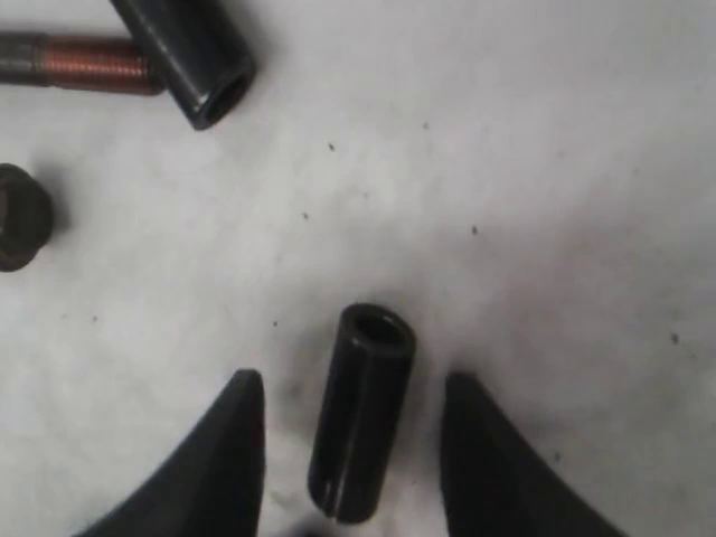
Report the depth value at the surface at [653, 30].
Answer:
9.6 centimeters
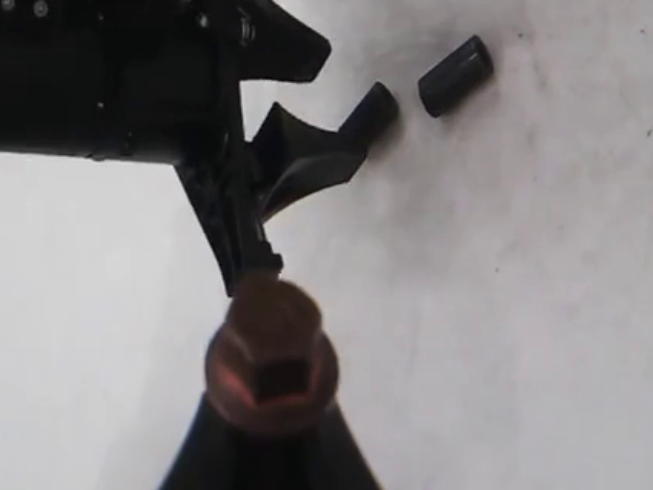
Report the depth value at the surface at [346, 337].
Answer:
38.4 centimeters
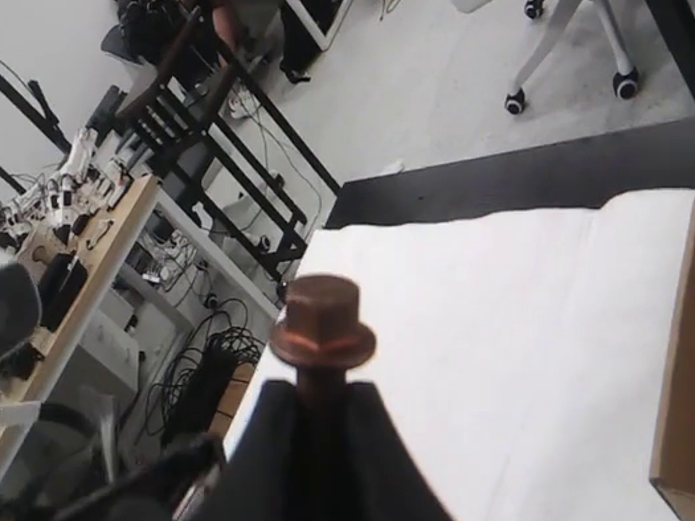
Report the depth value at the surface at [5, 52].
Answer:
259.9 centimeters
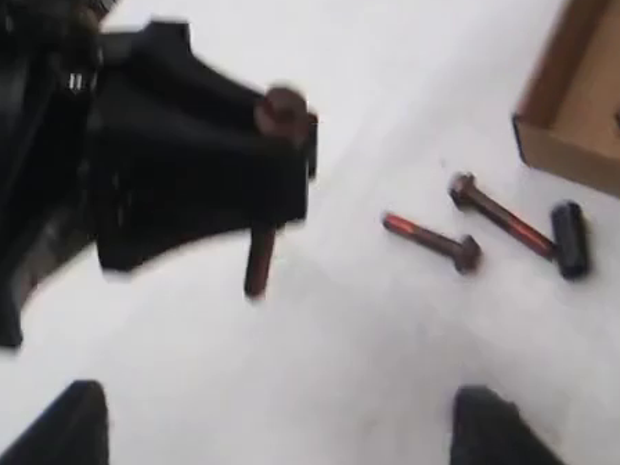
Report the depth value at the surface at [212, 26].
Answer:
51.0 centimeters
